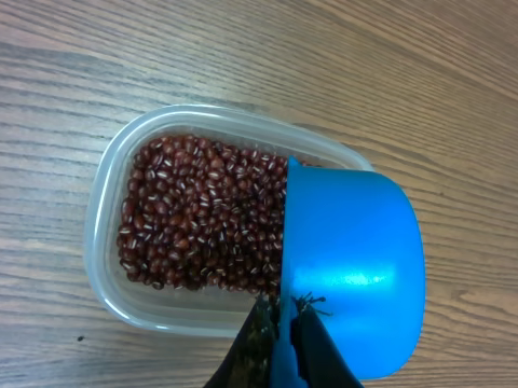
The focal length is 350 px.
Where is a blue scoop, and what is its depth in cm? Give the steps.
Location: (352, 263)
Edges: (283, 272), (424, 284)
Span in the image = sqrt((424 - 283)**2 + (284 - 272)**2) = 142 px
Physical span ~ 4.3 cm
Depth = focal length * physical span / span in the image = 350 * 4.3 / 142 = 10.6 cm
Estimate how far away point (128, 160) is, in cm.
16.3
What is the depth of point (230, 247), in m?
0.217
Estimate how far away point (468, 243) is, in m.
0.347
